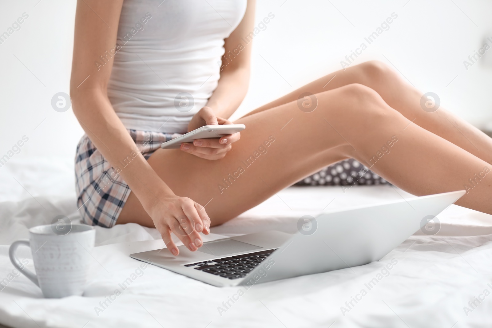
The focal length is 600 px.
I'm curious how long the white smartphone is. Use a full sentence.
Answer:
The physical length of the white smartphone comes to roughly 14 cm.
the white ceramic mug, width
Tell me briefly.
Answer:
In reality, the white ceramic mug is 10 cm wide.
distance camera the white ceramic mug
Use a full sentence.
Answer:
The image puts the white ceramic mug at a depth of 73 cm.
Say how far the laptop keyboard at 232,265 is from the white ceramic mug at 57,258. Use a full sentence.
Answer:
The distance separating the laptop keyboard at 232,265 and the white ceramic mug at 57,258 is roughly 25 cm.
